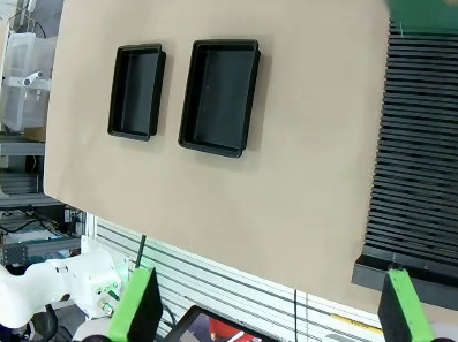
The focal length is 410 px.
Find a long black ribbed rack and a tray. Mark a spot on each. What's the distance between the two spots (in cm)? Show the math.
Long black ribbed rack: pixel (452, 85), depth: about 47.1 cm
Tray: pixel (222, 78), depth: about 70.1 cm
Gap in the image plane: about 31.2 cm
Depth gap = 70.1 - 47.1 = 23.0 cm
Straight-line distance = sqrt(gap in the image plane^2 + depth gap^2) = sqrt(31.2^2 + 23.0^2) = 38.8 cm
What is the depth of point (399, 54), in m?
0.508
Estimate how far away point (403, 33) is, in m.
0.504
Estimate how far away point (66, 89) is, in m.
0.997
